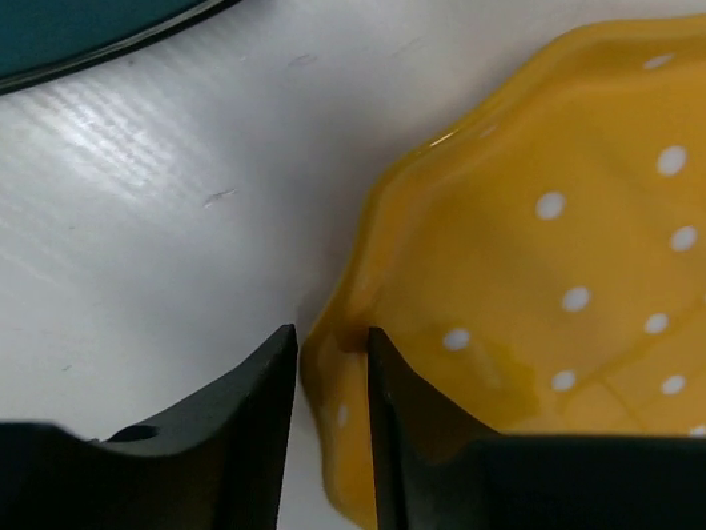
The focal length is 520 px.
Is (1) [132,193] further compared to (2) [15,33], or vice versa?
(1) [132,193]

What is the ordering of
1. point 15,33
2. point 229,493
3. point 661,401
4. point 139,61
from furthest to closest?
point 661,401, point 139,61, point 15,33, point 229,493

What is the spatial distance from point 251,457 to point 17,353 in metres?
0.10

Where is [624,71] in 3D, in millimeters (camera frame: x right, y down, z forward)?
(67, -48, 129)

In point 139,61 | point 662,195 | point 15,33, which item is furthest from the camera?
point 662,195

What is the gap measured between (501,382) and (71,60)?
0.460ft

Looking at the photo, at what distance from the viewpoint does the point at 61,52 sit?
10.4 centimetres

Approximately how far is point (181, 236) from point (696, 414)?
0.18 m

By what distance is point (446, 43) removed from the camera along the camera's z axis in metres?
0.13

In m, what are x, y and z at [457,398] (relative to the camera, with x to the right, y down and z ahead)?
(0.032, 0.041, 0.158)

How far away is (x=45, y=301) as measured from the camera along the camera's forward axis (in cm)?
14.1

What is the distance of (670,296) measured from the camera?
158 millimetres

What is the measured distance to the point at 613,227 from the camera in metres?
0.15

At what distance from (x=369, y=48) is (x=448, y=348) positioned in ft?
0.28

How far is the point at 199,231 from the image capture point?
0.457 ft

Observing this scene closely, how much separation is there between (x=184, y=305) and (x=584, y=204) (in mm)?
114

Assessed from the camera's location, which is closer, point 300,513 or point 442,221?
point 442,221

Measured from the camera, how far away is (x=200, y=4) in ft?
0.34

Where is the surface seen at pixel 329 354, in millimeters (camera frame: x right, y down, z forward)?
(-7, 25, 147)

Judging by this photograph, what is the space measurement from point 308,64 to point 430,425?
0.09 meters

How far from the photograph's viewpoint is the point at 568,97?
0.13 meters

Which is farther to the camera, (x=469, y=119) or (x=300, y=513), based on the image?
(x=300, y=513)

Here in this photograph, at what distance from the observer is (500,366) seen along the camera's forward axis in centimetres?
15.8
